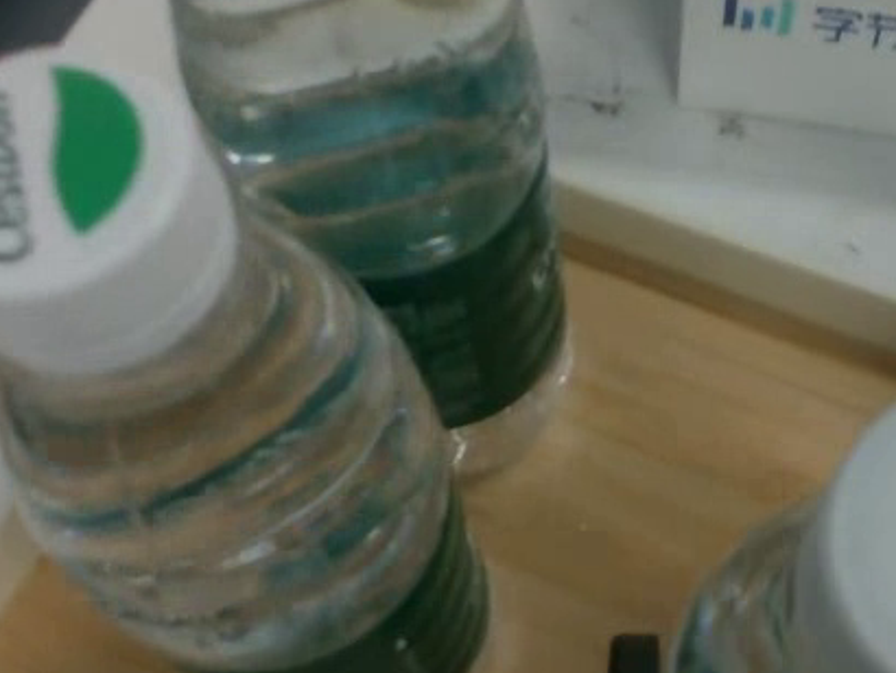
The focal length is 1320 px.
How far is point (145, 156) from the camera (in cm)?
13.5
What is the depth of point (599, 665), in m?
0.307
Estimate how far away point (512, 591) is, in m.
0.315
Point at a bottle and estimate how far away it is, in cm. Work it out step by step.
Pixel: (221, 433)
Edges: (38, 541), (330, 269)
Span in the image = sqrt((330 - 38)**2 + (541 - 269)**2) = 399 px
Actual span ~ 5.2 cm
Depth = focal length * actual span / span in the image = 1320 * 5.2 / 399 = 17.2 cm
